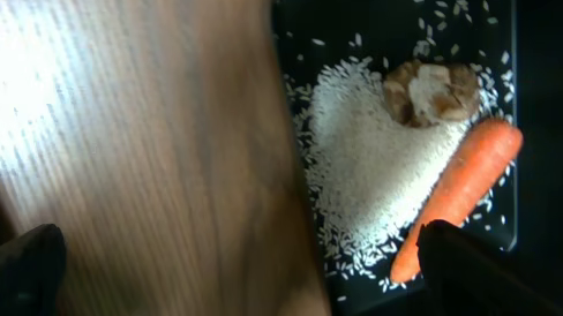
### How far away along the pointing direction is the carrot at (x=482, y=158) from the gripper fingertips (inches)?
Estimated 5.2 in.

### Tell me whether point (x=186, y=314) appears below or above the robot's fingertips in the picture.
Point (x=186, y=314) appears below the robot's fingertips in the picture.

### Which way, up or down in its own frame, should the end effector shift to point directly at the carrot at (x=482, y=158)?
Move down.

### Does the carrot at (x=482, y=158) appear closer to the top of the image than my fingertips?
Yes.

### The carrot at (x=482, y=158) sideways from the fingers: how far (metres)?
That's 0.156 m to the right.

